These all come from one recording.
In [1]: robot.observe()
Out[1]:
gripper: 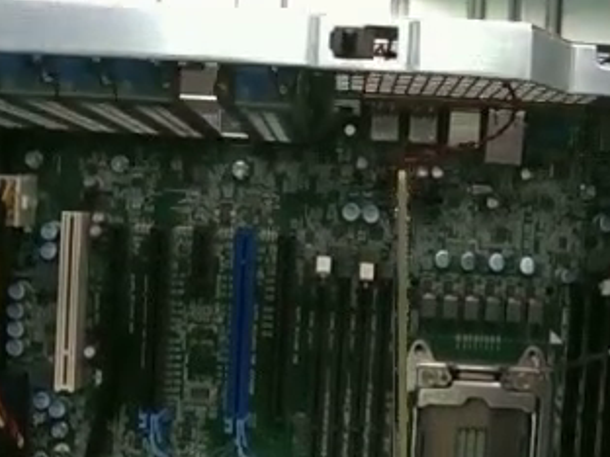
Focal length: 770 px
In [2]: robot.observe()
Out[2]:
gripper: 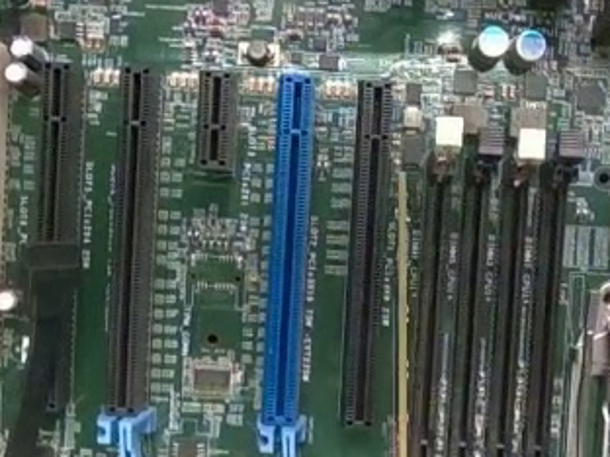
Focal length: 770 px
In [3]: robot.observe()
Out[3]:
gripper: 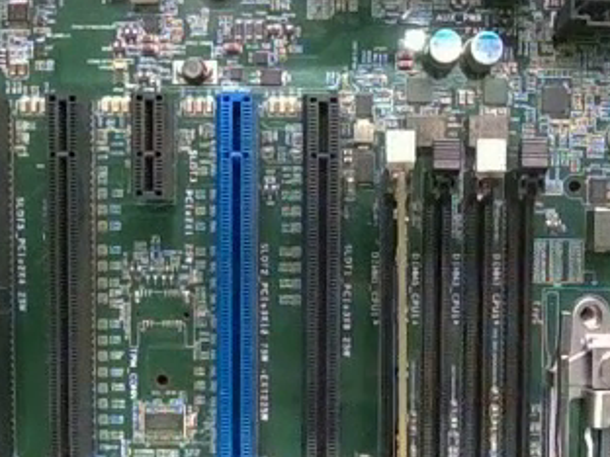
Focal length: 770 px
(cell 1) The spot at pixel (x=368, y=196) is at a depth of thirty-eight centimetres.
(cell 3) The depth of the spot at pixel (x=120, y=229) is twenty centimetres.
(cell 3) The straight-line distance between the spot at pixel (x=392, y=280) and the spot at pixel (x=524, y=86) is six centimetres.
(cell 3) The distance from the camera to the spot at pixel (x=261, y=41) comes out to nineteen centimetres.
